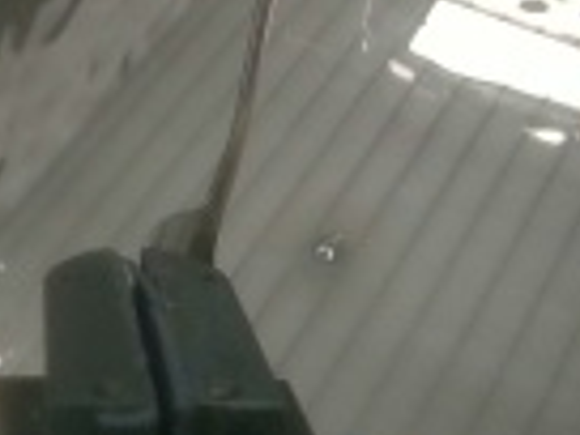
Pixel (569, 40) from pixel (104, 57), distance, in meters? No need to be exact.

around 0.13 meters

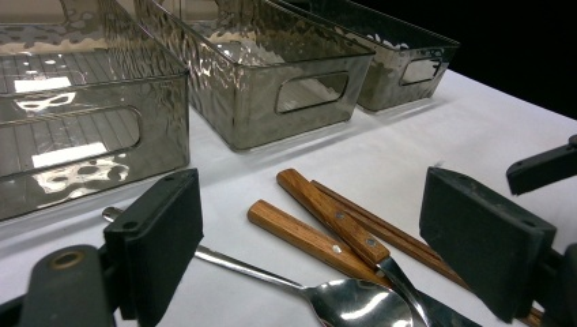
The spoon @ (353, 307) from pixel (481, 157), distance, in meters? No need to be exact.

around 0.25 meters

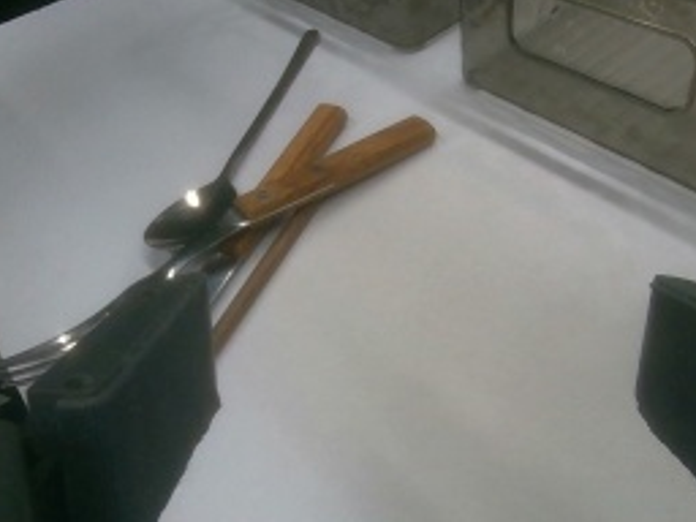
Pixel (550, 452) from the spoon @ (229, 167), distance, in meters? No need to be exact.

around 0.19 meters

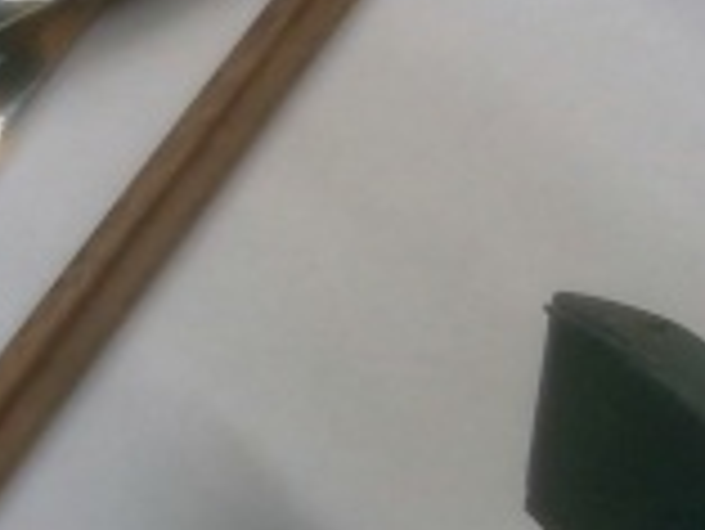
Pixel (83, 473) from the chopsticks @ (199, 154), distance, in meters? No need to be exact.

around 0.06 meters

